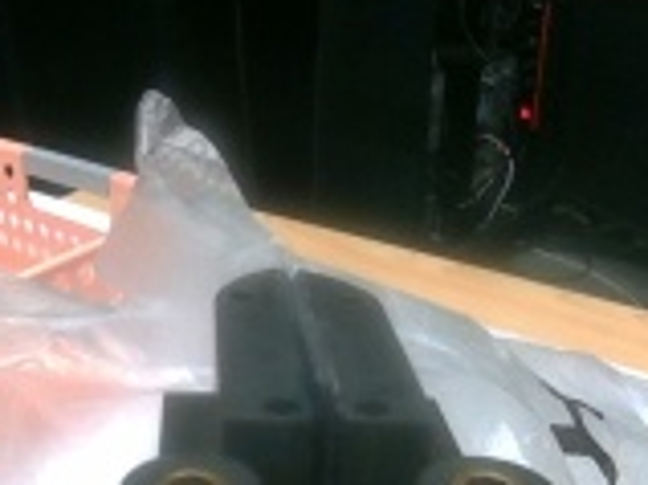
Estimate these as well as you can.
Which one is farther, camera-wise: the surface at 372,55 or the surface at 291,434? surface at 372,55
Which one is farther, camera-wise: the surface at 511,42 or the surface at 55,271? surface at 511,42
Which one is farther, camera-wise: the surface at 405,144 or the surface at 491,26? surface at 491,26
What's the camera's distance to the surface at 328,165 in metres? Roughly is fine. 1.6
Work out how far the surface at 372,55 is from the surface at 405,144. [metres] Roughly is fine. 0.2
how far away is the surface at 511,42 from the surface at 328,165
[metres] Roughly is fine. 0.7
Between the surface at 55,271 and the surface at 491,26, what's the distance in metres? Roughly is fine. 1.8
